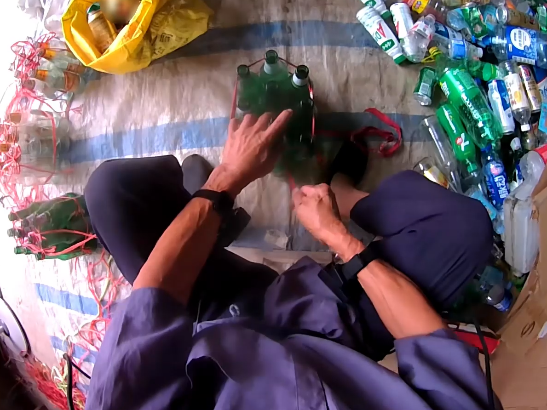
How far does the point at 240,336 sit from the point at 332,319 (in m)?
0.156

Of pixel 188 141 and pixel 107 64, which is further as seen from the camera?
pixel 188 141

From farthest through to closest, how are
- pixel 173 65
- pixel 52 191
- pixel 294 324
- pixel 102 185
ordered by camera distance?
1. pixel 52 191
2. pixel 173 65
3. pixel 294 324
4. pixel 102 185

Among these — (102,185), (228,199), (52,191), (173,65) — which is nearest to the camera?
(102,185)

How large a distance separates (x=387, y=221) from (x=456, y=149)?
38.9 centimetres

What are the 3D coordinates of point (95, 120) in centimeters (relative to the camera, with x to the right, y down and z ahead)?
(-61.6, -29.0, 81.3)

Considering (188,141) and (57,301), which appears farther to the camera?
(57,301)

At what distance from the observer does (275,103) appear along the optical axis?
620mm

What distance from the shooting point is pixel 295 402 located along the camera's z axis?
0.205m

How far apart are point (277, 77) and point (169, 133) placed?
0.375m

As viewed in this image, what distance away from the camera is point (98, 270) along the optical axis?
874mm

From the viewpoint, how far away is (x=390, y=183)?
57.2cm

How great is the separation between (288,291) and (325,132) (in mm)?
530

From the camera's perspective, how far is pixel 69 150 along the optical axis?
0.828 meters

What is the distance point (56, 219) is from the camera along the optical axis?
0.701m

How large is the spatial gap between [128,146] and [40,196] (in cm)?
47.4

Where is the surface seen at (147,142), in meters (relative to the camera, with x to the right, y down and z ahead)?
(-0.389, -0.190, 0.803)

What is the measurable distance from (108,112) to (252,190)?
1.836ft

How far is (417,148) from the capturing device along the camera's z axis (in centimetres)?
76.7

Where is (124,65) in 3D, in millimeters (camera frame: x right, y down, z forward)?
(-394, -367, 608)

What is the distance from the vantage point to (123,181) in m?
0.346

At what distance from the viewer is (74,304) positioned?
903mm

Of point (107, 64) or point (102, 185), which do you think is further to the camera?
point (107, 64)
